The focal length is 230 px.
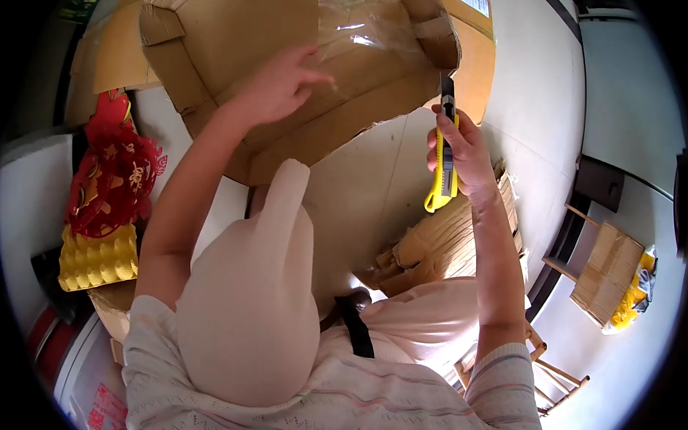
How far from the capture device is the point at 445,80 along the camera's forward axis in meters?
0.229

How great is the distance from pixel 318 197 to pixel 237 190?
19.0cm

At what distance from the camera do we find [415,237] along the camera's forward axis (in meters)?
0.491

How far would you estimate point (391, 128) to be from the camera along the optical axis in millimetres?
486

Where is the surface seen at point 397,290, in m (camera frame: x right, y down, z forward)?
(0.132, 0.186, 0.527)

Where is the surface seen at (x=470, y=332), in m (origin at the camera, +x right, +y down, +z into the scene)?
(0.244, 0.231, 0.350)

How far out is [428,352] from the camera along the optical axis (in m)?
0.362

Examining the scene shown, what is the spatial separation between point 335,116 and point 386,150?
17.6cm

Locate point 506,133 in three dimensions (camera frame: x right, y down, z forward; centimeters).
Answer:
(48.2, -23.6, 51.4)

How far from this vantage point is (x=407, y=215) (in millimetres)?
562

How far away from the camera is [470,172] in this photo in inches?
9.45

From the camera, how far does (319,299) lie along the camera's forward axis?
64.2 cm

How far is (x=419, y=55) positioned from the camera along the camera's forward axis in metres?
0.333

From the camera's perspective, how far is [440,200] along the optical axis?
308 mm

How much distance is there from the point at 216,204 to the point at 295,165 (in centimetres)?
26.3

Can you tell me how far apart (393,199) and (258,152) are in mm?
328

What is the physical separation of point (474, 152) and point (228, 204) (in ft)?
1.539
